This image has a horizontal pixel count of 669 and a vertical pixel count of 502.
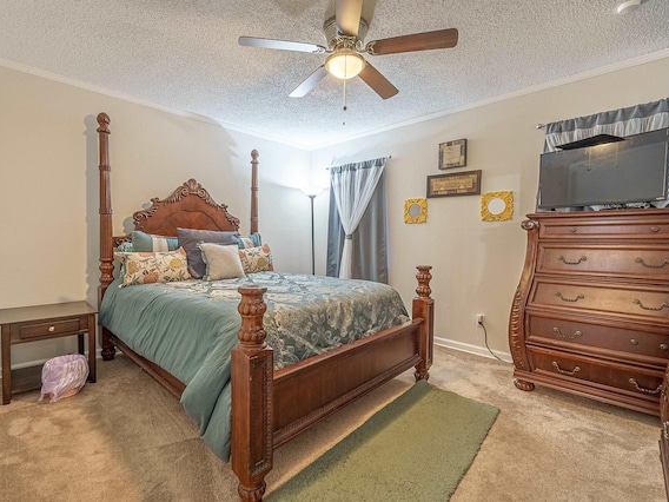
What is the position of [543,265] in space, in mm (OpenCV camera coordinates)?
(1584, 112, 2608)

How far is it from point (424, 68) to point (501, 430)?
2.69m

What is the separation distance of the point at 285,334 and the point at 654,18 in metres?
2.95

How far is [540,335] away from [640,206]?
3.91 feet

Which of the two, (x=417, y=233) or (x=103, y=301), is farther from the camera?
(x=417, y=233)

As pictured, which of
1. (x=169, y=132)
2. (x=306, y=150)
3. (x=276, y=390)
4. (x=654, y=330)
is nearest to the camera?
(x=276, y=390)

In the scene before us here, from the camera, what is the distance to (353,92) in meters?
3.14

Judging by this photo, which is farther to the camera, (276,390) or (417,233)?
(417,233)

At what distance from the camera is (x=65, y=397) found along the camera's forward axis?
226 cm

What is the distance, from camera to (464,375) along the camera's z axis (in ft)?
9.53

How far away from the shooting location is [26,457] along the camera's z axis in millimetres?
1655

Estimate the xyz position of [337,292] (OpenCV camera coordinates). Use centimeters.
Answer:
(1, 30, 234)

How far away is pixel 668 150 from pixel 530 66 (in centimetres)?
113

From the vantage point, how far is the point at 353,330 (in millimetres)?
2201

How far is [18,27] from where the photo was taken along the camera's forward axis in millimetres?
2105

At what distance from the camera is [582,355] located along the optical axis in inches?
94.3

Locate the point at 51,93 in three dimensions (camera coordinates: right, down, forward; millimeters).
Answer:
(-2433, -1348, 2714)

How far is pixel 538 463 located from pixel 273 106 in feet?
11.7

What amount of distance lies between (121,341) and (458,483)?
2.63m

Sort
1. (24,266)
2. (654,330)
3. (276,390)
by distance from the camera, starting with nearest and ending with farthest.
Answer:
(276,390), (654,330), (24,266)

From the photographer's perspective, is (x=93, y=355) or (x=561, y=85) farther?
(x=561, y=85)

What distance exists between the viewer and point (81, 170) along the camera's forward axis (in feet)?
9.52

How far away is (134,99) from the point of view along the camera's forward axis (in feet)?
10.5
